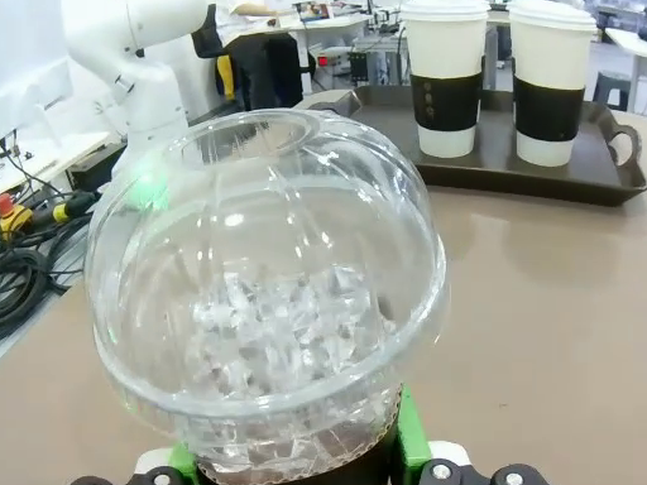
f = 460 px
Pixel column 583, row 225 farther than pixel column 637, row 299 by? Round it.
about 9 centimetres

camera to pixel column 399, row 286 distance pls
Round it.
about 8 centimetres

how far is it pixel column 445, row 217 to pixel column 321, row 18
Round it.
about 203 centimetres

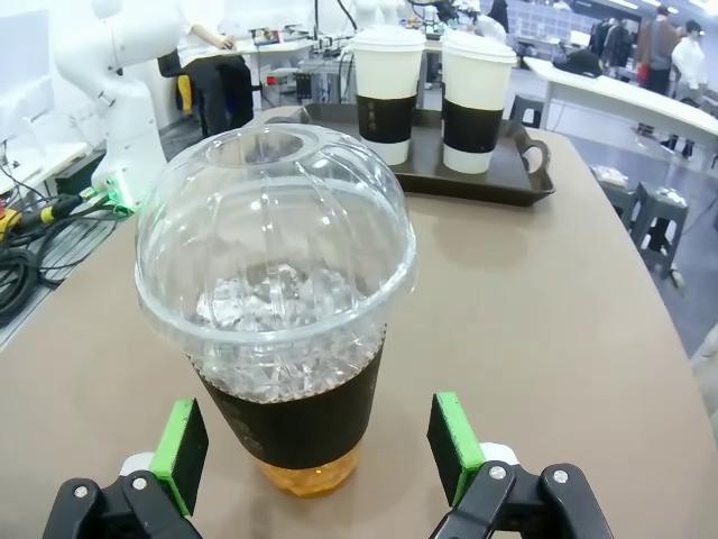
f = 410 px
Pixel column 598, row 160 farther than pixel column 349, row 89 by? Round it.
about 92 centimetres

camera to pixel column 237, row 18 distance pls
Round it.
about 179 centimetres

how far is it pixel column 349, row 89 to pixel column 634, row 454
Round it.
about 229 centimetres

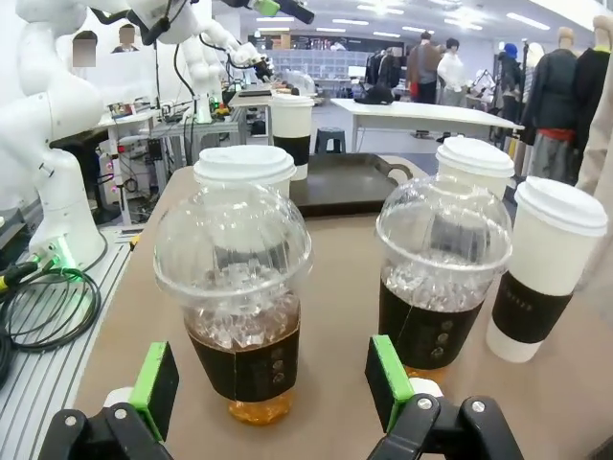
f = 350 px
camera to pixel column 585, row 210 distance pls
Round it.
about 20 centimetres

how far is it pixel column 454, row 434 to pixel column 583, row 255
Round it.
about 22 centimetres

